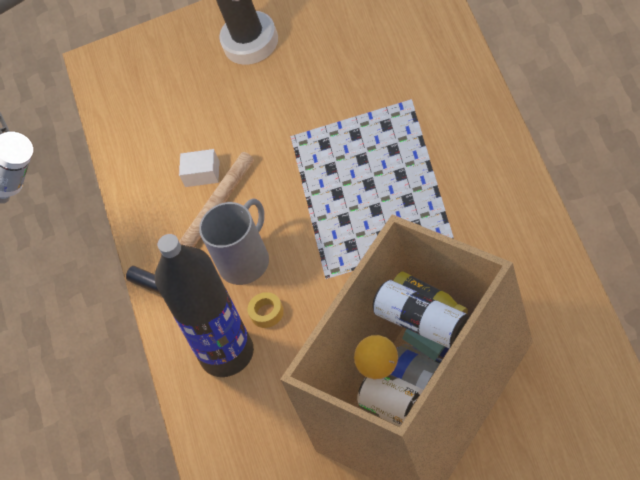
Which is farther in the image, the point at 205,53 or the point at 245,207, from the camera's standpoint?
the point at 205,53

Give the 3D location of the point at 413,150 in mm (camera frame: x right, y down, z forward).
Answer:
(152, -145, 2935)

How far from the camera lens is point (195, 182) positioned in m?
2.988

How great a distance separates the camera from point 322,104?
3031 millimetres

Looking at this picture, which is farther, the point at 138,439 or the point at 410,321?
the point at 138,439

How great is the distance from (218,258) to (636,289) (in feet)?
3.551

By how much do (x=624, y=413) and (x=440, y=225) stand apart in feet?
1.458

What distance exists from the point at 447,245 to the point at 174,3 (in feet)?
6.155

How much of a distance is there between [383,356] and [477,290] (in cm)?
19.3

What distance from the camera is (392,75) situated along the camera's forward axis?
3032 mm

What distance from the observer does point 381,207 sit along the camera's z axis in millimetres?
2886

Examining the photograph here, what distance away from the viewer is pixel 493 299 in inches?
98.40

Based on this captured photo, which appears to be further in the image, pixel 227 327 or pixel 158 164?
pixel 158 164

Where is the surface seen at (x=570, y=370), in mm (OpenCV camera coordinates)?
(366, 191, 2648)

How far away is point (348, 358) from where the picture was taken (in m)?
2.626

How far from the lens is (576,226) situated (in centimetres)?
367.1

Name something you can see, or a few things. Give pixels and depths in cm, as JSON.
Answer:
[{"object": "bottle", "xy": [202, 308], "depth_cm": 262.0}, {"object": "block", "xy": [199, 168], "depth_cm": 296.9}]

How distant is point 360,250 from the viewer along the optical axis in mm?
2850
